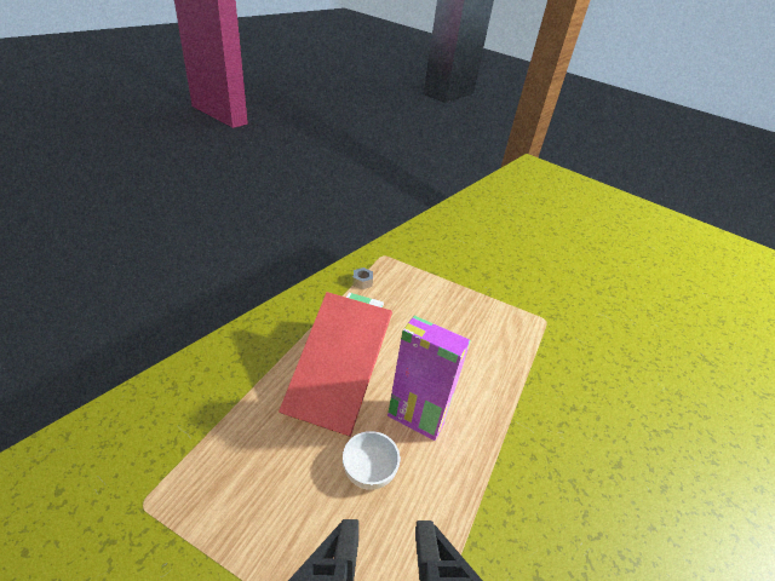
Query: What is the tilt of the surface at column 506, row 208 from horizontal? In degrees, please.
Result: 0
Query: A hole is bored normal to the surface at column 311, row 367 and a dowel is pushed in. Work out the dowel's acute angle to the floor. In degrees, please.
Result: 62
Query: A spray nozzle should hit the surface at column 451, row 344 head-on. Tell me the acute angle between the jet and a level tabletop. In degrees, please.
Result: 89
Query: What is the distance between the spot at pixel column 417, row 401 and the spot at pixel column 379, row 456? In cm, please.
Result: 7.6
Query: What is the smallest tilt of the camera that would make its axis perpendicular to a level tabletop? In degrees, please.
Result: 50
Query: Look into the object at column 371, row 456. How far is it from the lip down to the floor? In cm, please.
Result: 2.0
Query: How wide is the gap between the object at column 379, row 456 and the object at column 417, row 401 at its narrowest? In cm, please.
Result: 3.8
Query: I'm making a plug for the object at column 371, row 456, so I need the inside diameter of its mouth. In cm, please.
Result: 5.7
